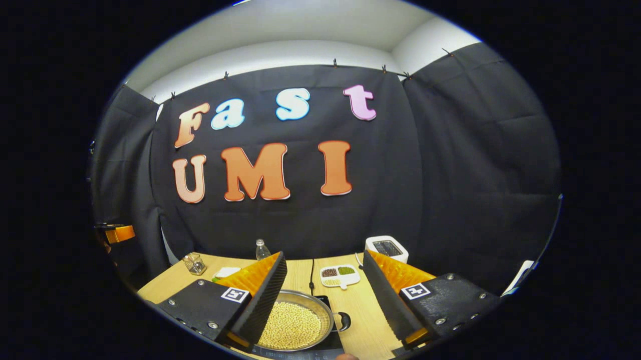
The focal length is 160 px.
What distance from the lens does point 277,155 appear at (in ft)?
2.50

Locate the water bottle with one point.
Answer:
[260,249]

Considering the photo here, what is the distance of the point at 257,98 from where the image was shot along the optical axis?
734 millimetres

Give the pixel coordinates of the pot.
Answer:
[300,320]

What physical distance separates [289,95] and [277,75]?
0.22 meters

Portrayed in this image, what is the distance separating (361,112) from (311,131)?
32.7cm

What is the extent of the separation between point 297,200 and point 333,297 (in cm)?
53.8

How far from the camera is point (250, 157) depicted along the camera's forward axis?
747mm

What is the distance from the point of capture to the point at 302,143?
2.557 ft

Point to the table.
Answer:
(360, 325)

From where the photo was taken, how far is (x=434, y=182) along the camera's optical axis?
74.6cm

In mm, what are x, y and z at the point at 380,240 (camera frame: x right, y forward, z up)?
(239, 581, -251)

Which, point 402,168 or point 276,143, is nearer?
point 276,143

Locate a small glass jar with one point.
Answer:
(194, 263)

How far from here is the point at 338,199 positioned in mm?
818

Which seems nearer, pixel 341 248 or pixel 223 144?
pixel 223 144

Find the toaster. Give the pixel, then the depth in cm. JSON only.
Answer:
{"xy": [386, 247], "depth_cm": 51.1}

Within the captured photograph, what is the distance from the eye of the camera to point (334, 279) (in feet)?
1.76

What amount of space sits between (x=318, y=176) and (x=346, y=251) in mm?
508

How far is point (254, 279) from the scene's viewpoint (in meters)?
0.09

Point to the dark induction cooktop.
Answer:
[320,347]

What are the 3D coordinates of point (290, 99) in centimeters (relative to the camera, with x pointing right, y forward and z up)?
(-17.2, 76.4, 54.5)

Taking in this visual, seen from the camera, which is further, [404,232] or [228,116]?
[404,232]
